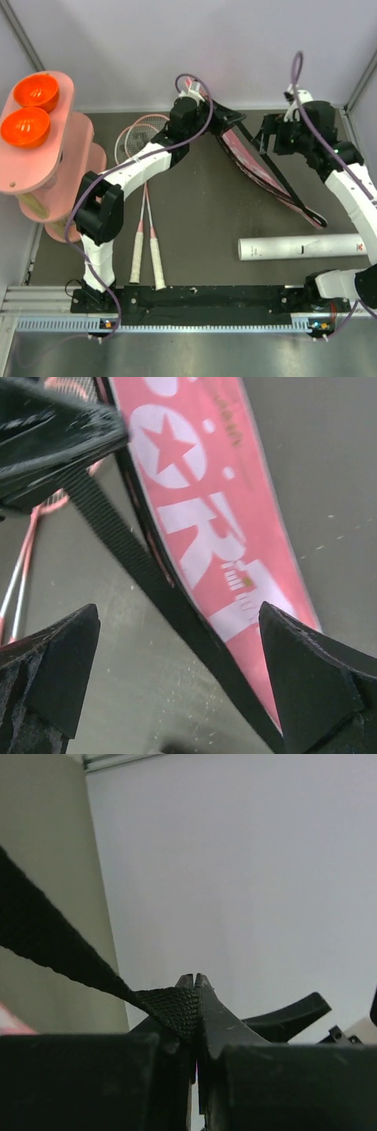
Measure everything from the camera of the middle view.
How far from the camera would you say point (280,630) is? Answer in cm. Answer in a sentence.
Answer:
It's roughly 12.0 centimeters from the lens.
Range to the strap seen at (140,565)? Answer in cm. Answer in a sentence.
Answer:
It's 16.7 centimeters away.
Is point (342,438) farther from the camera than point (61,455), or is it the other way around? Answer in a sentence.
Answer:
That would be point (342,438).
what is distance of point (313,614) to the camera
Answer in cm. Tell me briefly.
Answer:
Somewhere near 37.3 centimeters.
I'd like the distance from the camera to point (74,662). Answer in cm. Tell me briefly.
Answer:
Close to 11.5 centimeters.
